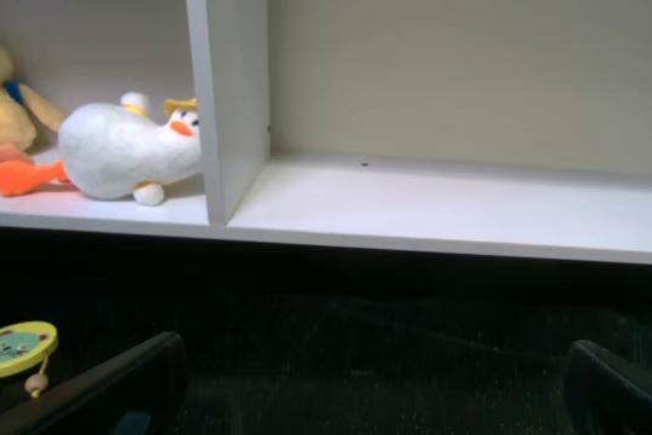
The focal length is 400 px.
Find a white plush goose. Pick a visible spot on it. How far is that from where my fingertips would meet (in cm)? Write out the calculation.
Where the fingertips would meet: pixel (377, 343), depth: about 9.9 cm
White plush goose: pixel (118, 152), depth: about 30.3 cm
Ahead = object depth - fingertip depth = 30.3 - 9.9 = 20.4 cm
Right of the fingertips: about -19.8 cm
Down from the fingertips: about -8.3 cm
Total distance = sqrt(ahead^2 + right^2 + down^2) = sqrt(20.4^2 + (-19.8)^2 + (-8.3)^2) = 29.6 cm
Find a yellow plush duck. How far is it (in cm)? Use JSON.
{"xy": [13, 103], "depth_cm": 37.4}
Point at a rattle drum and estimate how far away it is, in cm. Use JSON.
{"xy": [21, 351], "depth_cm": 27.7}
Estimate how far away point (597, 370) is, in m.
0.085
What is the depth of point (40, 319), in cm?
32.0
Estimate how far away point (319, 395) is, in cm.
27.9
